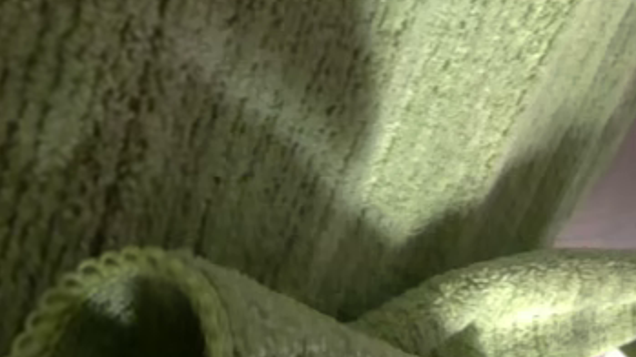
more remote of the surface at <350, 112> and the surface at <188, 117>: the surface at <350, 112>
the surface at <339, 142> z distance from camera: 13 cm
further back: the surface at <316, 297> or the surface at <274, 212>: the surface at <316, 297>
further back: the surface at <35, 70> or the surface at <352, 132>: the surface at <352, 132>
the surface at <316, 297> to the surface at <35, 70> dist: 10 cm
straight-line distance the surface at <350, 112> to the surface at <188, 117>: 4 cm
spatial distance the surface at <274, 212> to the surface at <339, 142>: 2 cm
